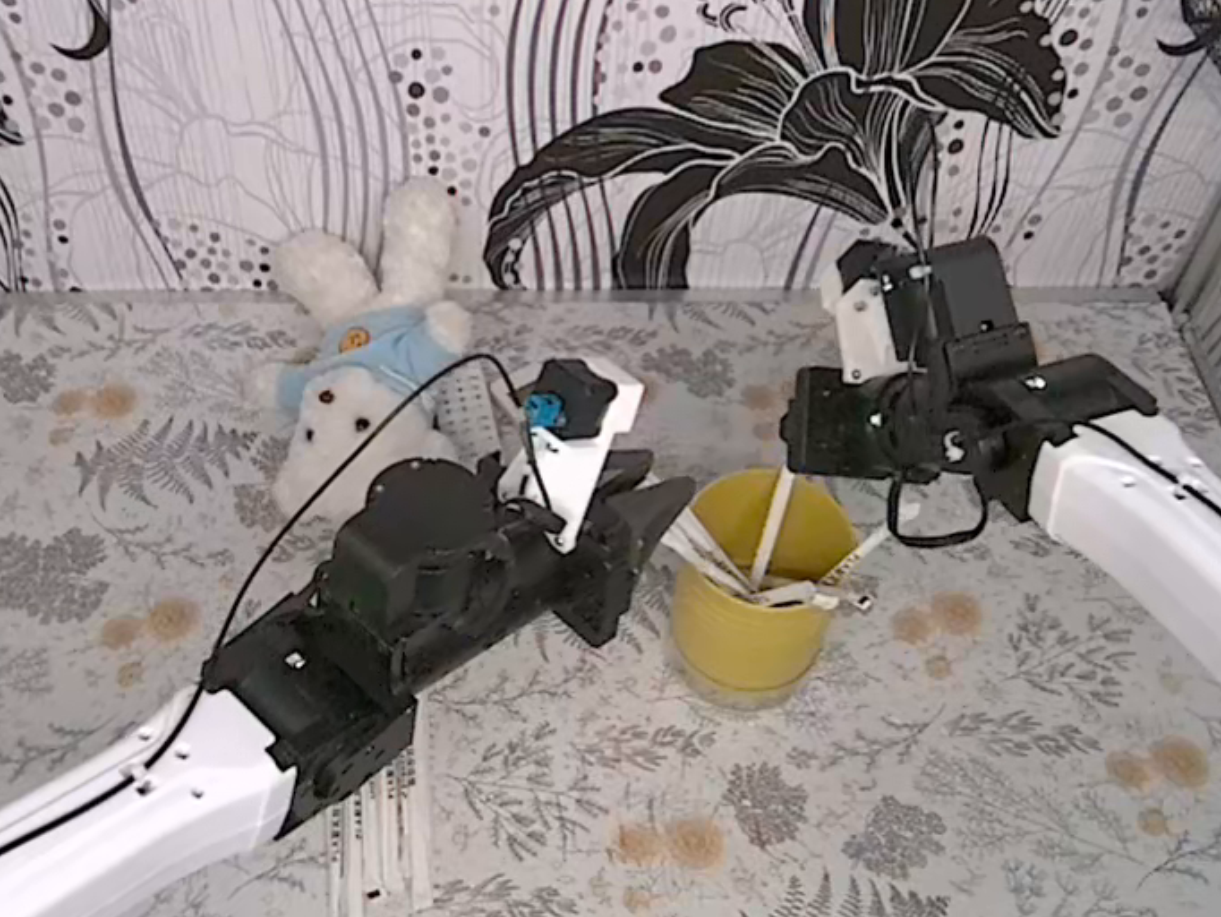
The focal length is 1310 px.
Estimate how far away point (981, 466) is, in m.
0.643
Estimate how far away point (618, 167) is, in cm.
118.8
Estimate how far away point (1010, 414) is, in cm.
62.8
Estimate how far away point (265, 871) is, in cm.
89.8
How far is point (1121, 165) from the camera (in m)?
1.174
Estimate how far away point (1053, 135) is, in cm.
114.7
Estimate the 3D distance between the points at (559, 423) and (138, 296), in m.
0.760
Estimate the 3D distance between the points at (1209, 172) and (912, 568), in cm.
47.9
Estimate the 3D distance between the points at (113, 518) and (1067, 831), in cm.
76.3
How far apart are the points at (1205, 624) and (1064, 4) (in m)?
0.688
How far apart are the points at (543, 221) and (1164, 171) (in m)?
0.560
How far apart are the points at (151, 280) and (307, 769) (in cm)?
80.7
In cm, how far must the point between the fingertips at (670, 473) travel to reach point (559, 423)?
13.9
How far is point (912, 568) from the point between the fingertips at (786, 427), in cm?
22.3
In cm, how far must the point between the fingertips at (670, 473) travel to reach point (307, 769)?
27.8
